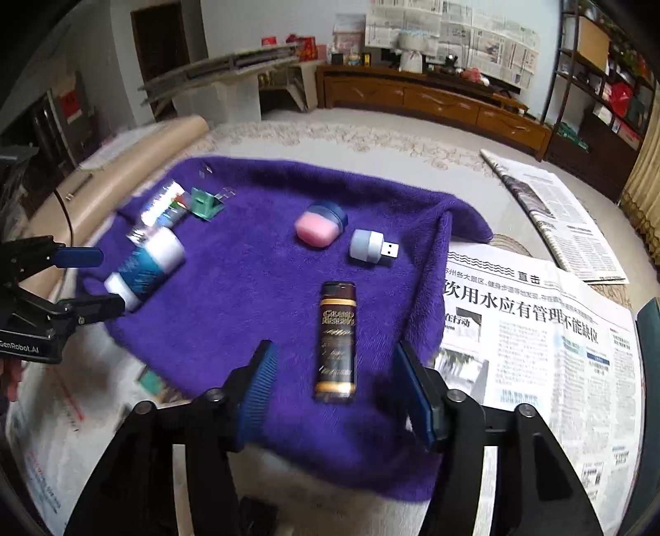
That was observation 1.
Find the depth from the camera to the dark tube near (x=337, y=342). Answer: Its depth is about 148 millimeters.
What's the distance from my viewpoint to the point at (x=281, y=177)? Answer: Estimated at 241 millimeters.
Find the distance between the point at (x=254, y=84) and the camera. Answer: 1142 millimeters, roughly.
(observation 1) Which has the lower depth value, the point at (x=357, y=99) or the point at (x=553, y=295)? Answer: The point at (x=553, y=295) is nearer the lens.
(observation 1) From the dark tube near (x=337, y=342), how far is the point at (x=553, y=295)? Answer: Best guess: 198 millimeters.
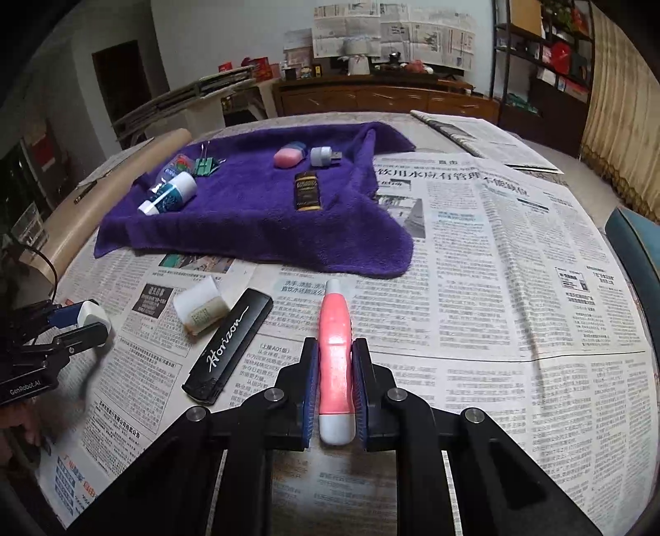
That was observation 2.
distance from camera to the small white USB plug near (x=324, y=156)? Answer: Close to 257 millimeters.
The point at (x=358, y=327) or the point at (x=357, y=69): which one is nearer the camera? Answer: The point at (x=358, y=327) is in front.
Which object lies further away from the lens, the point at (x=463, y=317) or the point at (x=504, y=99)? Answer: Probably the point at (x=504, y=99).
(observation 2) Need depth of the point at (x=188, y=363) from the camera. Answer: It's roughly 139 millimeters from the lens.
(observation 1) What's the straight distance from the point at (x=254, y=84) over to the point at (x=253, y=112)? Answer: ~202 millimeters
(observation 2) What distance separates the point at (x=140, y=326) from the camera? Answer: It's about 160 millimeters away.
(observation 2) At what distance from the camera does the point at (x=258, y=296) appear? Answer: About 156 millimeters.
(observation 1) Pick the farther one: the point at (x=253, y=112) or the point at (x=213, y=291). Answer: Probably the point at (x=253, y=112).
